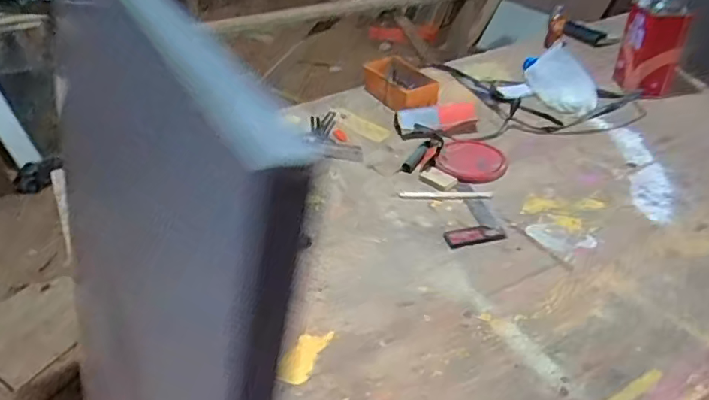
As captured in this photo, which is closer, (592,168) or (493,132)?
(592,168)

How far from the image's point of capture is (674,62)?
5.106ft

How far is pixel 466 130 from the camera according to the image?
1.480m

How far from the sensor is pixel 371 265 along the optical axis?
1.040 m

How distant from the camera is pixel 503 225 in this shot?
111.9 cm

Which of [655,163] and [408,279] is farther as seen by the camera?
[655,163]

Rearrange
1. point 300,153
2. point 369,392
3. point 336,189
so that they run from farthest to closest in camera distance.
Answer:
point 300,153 → point 336,189 → point 369,392

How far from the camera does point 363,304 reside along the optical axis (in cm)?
95.5

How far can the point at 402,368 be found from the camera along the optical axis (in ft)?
2.786

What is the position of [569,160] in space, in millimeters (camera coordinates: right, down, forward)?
(549, -101, 1346)

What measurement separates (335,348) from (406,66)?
3.242ft

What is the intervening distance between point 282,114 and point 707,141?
1.157 metres

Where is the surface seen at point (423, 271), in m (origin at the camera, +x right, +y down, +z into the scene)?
(0.134, 0.137, 1.020)

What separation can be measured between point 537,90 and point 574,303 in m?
0.822

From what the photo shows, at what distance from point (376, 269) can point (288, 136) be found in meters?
0.524

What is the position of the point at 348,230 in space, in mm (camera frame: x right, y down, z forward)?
(-14, 65, 1120)

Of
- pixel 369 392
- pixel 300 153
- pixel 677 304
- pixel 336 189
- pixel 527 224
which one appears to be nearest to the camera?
pixel 369 392

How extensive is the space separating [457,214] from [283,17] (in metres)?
1.886

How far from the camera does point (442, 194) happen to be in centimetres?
122.1

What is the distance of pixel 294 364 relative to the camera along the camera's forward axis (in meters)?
0.859

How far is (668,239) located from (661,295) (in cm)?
16.9

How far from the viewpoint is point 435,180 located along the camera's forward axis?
1.266 m
